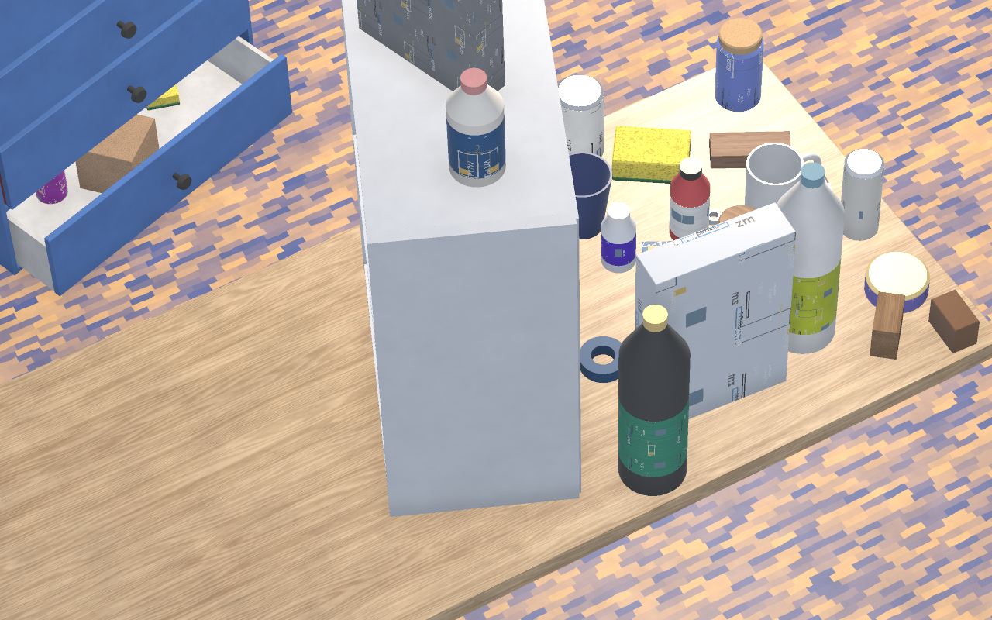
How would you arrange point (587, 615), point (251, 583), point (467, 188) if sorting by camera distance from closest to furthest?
point (467, 188) < point (251, 583) < point (587, 615)

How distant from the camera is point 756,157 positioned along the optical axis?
4.589 meters

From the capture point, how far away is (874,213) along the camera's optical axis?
4552 millimetres

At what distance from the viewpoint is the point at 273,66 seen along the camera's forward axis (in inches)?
221.28

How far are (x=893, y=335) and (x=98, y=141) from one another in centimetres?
160.7

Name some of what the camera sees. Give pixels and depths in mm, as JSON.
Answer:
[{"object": "bottle", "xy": [476, 131], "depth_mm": 3885}]

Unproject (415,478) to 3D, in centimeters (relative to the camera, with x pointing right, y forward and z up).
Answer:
(-10.0, 426.4, -21.1)

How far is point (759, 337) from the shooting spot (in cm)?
434.3

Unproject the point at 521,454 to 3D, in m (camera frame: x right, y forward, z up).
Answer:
(0.032, 4.248, -0.180)

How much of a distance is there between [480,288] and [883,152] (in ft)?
5.950

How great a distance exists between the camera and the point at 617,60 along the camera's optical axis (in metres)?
5.811

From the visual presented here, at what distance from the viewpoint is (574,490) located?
14.170ft

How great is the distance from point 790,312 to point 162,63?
5.092 ft

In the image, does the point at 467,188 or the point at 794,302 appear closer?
the point at 467,188

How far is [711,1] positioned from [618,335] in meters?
1.521

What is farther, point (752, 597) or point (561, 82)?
point (752, 597)

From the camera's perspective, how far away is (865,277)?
451.5 cm

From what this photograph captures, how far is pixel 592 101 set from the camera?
15.092 feet
